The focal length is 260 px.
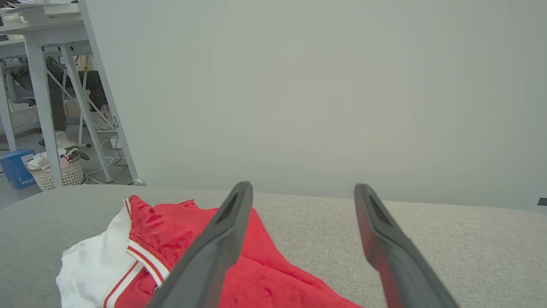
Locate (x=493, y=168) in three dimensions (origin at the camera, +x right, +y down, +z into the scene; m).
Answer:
(0.493, 0.031, 0.530)

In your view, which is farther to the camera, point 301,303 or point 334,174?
point 334,174

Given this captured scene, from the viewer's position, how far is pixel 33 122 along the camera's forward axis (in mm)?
2606

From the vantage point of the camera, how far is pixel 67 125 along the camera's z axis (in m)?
2.294

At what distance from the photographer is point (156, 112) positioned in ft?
2.528

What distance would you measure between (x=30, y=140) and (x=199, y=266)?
316.9cm

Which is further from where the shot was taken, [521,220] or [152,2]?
[152,2]

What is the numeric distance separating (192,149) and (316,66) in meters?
0.433

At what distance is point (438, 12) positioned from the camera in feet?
1.537

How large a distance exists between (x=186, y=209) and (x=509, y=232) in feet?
1.592

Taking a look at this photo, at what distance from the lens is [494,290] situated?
0.244m

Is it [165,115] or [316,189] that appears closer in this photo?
[316,189]

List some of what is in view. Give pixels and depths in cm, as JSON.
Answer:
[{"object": "garment", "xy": [284, 299], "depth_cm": 22.8}]

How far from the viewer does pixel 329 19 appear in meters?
0.536

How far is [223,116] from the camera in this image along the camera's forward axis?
0.705 meters

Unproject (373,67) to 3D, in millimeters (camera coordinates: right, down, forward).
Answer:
(213, -183, 541)

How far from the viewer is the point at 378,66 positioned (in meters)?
0.537

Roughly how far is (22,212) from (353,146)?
0.692 m
